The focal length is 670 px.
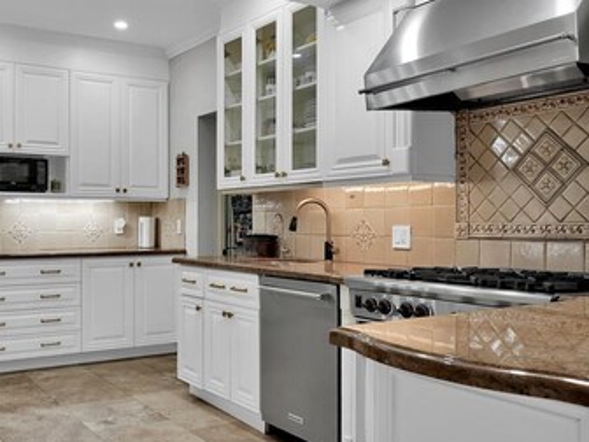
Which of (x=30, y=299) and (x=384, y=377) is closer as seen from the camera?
(x=384, y=377)

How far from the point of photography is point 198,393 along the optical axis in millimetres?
4184

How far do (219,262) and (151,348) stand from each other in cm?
202

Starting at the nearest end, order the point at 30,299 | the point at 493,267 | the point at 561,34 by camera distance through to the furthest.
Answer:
the point at 561,34
the point at 493,267
the point at 30,299

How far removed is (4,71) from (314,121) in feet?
8.93

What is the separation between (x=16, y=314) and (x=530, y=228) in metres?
3.68

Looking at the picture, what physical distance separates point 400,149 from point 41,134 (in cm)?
323

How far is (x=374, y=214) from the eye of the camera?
391cm

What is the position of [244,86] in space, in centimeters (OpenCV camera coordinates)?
(-33, -86, 431)

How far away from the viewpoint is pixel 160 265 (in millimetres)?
5590

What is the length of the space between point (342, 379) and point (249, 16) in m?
2.48

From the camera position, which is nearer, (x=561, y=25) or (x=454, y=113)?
(x=561, y=25)

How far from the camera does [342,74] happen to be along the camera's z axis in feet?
12.0

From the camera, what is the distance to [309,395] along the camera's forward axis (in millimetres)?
3182

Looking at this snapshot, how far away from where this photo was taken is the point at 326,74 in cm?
374

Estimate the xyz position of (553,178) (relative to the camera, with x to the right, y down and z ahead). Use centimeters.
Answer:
(111, -18, 303)

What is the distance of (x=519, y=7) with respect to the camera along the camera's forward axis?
268 centimetres

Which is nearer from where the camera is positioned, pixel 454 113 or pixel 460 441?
pixel 460 441

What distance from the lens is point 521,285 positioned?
8.02 feet

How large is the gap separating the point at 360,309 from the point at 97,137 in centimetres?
347

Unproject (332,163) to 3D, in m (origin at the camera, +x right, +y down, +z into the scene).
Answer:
(0.20, -0.31, 3.68)

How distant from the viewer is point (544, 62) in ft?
8.29

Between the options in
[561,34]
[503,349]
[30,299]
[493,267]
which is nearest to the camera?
[503,349]
